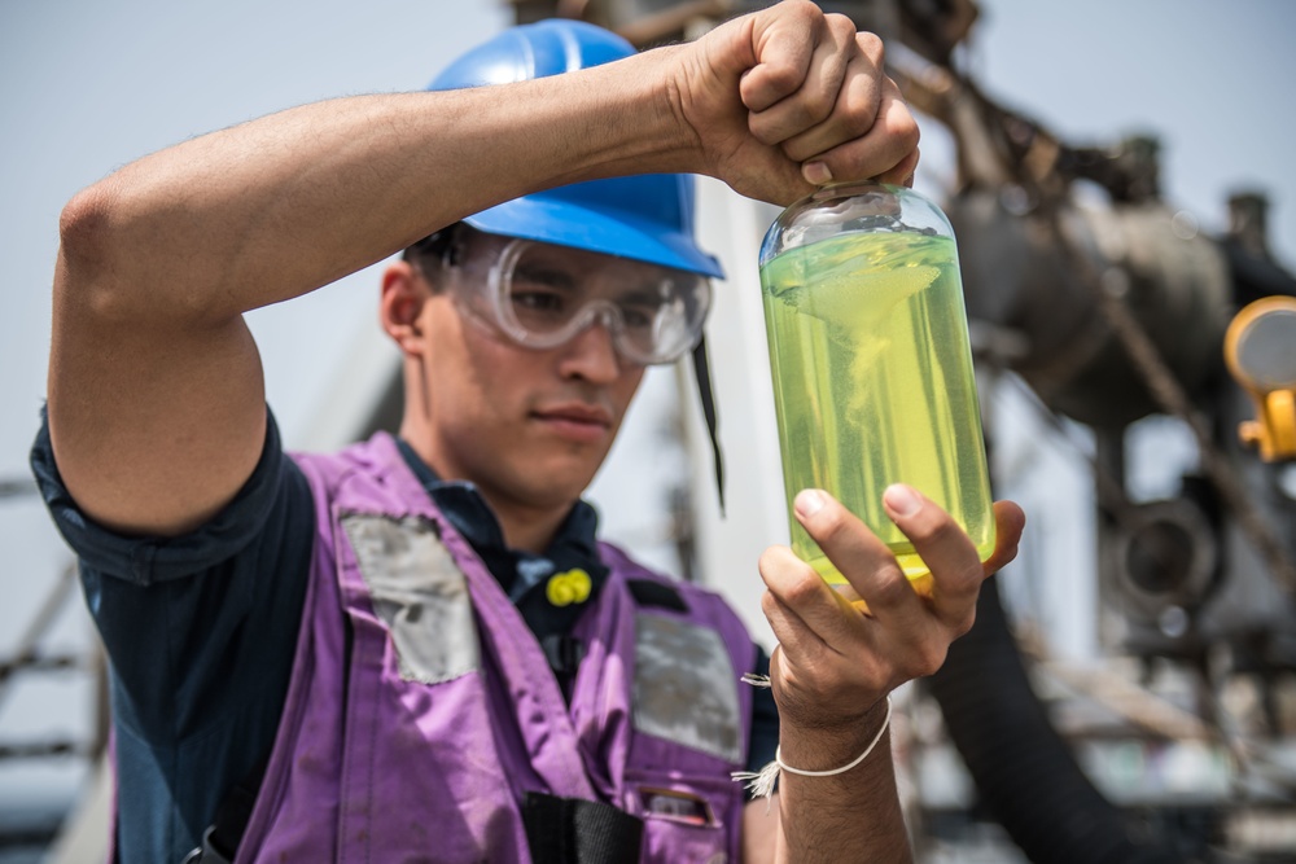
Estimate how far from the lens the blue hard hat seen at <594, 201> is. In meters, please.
~1.118 m

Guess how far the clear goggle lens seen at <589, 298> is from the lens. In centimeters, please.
~109.1 cm

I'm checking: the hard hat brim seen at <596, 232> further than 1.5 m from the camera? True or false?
false

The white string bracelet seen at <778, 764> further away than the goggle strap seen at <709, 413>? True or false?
false

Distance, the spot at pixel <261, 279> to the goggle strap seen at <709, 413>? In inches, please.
~13.0 in

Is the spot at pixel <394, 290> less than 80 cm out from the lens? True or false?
false

